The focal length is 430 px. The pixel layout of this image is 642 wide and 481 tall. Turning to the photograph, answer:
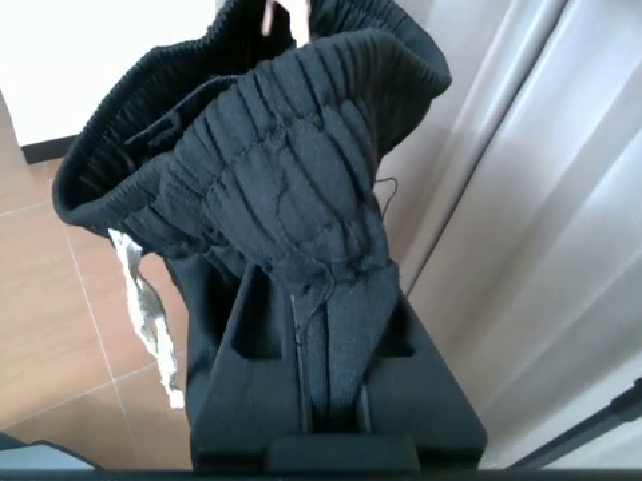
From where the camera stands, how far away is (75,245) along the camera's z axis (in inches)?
54.82

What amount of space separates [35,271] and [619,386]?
1519 mm

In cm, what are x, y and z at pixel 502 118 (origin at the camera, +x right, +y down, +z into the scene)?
(32.7, -22.3, 81.4)

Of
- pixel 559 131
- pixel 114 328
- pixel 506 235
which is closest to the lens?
pixel 559 131

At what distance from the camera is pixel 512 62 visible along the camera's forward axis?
0.756 m

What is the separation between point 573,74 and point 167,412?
1.170 meters

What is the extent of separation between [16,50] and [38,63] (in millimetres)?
74

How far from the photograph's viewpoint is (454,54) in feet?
2.759

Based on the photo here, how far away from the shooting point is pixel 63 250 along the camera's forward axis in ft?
4.483

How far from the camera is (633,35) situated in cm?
63.4

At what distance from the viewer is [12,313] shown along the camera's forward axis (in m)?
1.180

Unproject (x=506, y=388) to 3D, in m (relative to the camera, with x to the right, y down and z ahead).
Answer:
(0.450, 0.363, 1.094)

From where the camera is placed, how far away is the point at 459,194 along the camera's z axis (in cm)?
93.4

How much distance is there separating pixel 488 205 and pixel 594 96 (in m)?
0.267

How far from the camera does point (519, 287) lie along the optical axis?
2.941ft

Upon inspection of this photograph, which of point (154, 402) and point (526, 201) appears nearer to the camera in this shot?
point (526, 201)

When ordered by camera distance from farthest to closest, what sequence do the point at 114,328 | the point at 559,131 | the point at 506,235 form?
the point at 114,328, the point at 506,235, the point at 559,131

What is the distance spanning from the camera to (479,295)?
3.481ft

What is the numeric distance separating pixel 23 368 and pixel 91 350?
7.01 inches

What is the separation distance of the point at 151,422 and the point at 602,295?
1.077 m

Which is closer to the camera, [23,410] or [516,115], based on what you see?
[516,115]

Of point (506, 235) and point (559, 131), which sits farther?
point (506, 235)

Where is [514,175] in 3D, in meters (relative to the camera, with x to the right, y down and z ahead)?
(0.361, -0.122, 0.847)
